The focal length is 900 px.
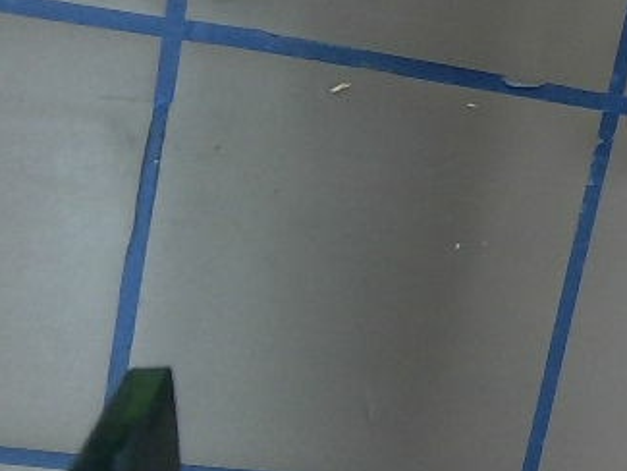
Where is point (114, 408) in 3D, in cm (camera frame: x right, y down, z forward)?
(-2.8, 2.4, 13.3)

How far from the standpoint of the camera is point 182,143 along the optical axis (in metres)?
0.47

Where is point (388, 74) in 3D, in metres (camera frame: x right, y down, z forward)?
(0.039, -0.085, 0.468)

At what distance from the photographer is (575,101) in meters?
0.48

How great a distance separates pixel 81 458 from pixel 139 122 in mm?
359

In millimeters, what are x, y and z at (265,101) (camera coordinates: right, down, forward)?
(-25, -70, 466)

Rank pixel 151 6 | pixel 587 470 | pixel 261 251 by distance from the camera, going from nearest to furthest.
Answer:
pixel 151 6, pixel 261 251, pixel 587 470

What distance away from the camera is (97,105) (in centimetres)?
46.0

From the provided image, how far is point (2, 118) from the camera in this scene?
0.46 meters

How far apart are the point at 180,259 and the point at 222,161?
57mm

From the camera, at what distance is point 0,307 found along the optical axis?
483 mm

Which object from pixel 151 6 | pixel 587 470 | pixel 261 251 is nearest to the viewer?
pixel 151 6

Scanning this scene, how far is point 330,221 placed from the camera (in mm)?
486

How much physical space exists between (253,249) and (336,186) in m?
0.06

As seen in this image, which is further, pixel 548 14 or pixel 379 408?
pixel 379 408

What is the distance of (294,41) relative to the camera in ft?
1.51

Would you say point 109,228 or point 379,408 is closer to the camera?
point 109,228

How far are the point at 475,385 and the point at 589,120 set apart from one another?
0.16 m

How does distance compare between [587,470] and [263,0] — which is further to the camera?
[587,470]

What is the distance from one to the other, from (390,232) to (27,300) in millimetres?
192

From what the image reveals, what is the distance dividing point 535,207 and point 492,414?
0.12 m

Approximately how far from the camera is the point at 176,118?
46.5 centimetres

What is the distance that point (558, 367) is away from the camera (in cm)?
51.9
